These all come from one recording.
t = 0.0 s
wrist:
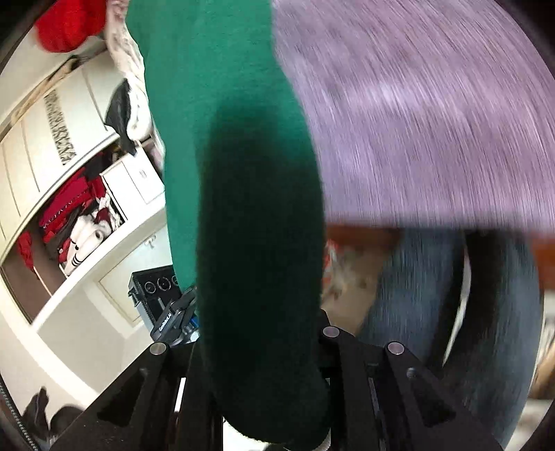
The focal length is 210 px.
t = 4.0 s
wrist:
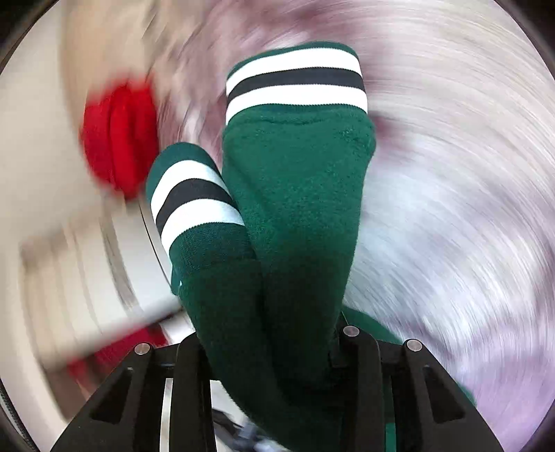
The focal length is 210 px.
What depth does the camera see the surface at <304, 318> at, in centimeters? 6.7cm
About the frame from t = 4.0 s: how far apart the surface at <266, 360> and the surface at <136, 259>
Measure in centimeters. 174.4cm
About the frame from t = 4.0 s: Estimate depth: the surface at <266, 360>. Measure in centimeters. 6.5cm
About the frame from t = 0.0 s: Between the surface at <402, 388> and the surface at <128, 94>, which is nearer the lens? The surface at <402, 388>
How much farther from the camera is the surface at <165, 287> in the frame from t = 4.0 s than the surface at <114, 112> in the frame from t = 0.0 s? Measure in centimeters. 82.7cm
